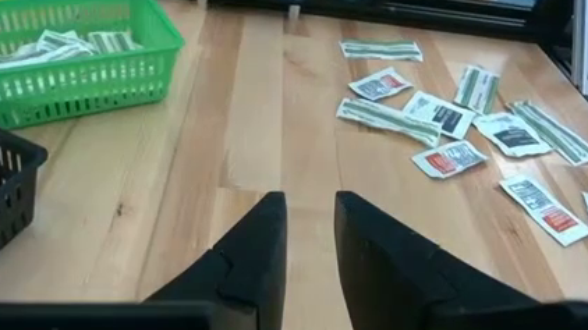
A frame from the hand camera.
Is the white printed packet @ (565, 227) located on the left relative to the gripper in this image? no
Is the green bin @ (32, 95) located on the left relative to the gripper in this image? yes
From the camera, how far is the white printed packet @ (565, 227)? approximately 32.3 centimeters
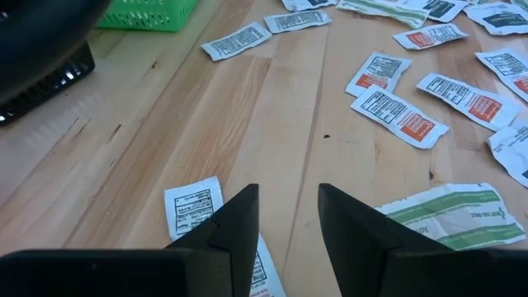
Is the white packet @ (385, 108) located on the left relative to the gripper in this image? no
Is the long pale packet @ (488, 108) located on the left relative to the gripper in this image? no
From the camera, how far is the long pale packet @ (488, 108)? approximately 19.0 centimeters
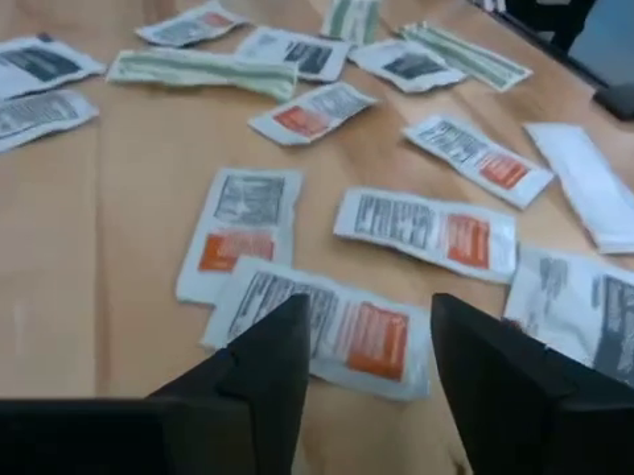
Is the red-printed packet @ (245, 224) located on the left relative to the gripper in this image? yes
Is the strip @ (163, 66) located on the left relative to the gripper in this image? yes
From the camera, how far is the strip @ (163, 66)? approximately 20.7 centimeters
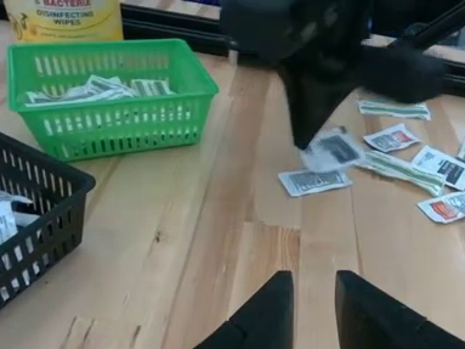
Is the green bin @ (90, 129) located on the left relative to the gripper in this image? yes
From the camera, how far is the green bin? approximately 30.7 centimeters
